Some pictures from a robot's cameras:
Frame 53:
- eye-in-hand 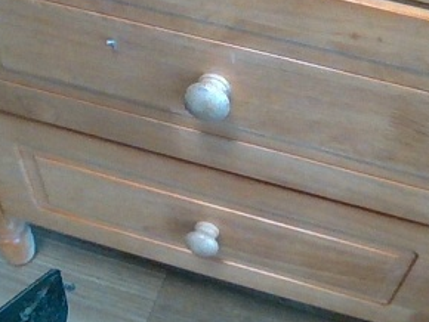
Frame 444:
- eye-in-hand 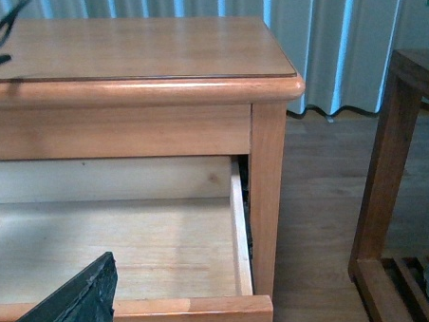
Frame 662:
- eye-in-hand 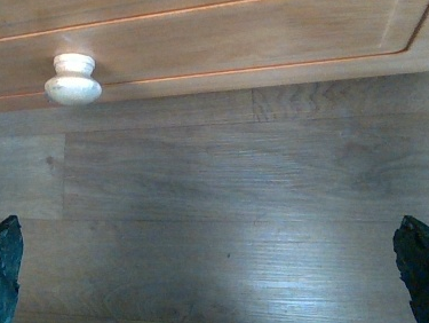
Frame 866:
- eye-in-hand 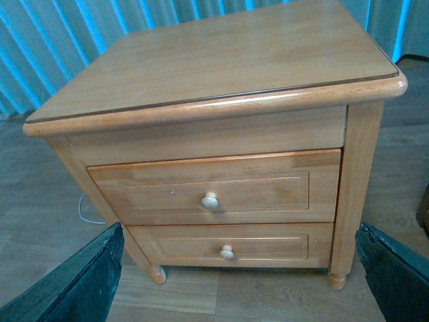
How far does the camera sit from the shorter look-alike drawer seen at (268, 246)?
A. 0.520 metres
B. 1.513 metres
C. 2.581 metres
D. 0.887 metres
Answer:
A
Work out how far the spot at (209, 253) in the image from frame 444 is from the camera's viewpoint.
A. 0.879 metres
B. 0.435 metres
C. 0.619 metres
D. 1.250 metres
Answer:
B
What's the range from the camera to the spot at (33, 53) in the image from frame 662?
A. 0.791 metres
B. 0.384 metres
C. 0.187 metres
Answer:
C
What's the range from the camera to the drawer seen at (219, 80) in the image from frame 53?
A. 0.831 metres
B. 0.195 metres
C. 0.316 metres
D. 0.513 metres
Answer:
C
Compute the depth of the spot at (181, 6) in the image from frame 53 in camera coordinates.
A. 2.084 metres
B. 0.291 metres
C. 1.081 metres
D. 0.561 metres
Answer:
B
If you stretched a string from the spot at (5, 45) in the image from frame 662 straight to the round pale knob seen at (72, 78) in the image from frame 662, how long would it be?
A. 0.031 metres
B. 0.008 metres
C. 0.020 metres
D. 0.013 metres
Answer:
A
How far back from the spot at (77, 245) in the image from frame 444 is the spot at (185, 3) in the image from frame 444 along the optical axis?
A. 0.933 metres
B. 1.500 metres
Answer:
A
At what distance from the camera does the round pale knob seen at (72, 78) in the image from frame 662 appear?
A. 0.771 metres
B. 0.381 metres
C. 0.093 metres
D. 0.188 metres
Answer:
D
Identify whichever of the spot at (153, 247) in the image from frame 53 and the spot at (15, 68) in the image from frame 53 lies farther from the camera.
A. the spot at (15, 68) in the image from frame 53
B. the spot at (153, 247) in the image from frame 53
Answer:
B
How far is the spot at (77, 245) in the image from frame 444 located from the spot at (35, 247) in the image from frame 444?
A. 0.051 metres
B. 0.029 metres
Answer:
A
